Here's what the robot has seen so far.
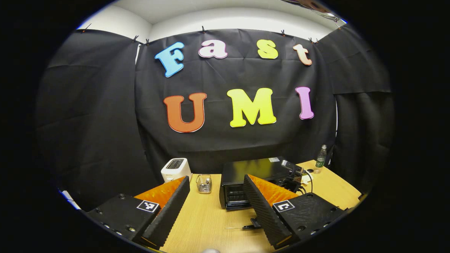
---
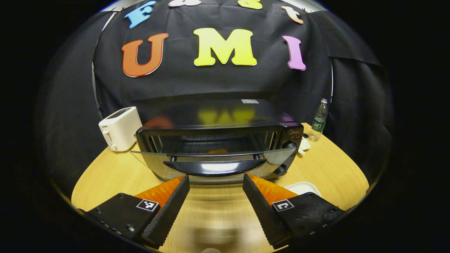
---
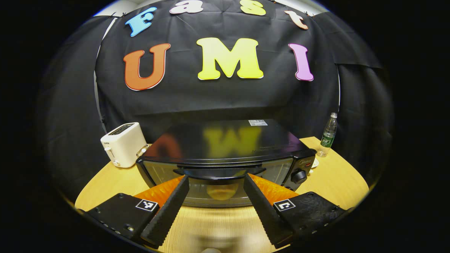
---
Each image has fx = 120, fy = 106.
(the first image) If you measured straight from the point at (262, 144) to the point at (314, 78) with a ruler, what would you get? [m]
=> approximately 0.762 m
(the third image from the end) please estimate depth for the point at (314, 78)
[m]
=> approximately 0.710 m
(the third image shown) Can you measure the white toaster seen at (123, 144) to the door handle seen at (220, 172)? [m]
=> approximately 0.392 m
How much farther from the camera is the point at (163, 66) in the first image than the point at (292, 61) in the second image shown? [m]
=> 0.192 m
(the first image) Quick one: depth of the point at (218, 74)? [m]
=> approximately 0.739 m
